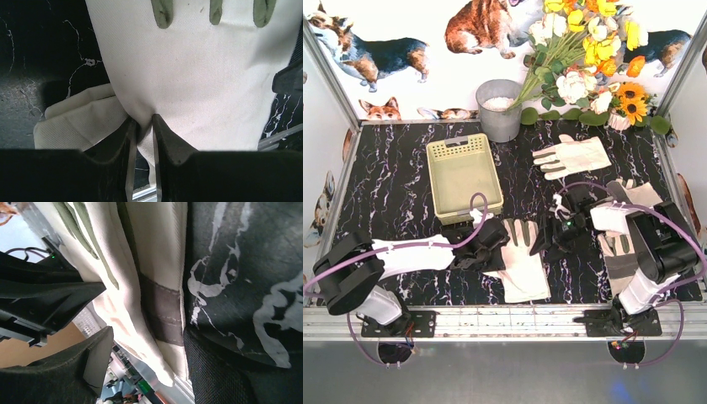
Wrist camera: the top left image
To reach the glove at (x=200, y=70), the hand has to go right.
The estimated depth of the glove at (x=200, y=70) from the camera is 15.7 cm.
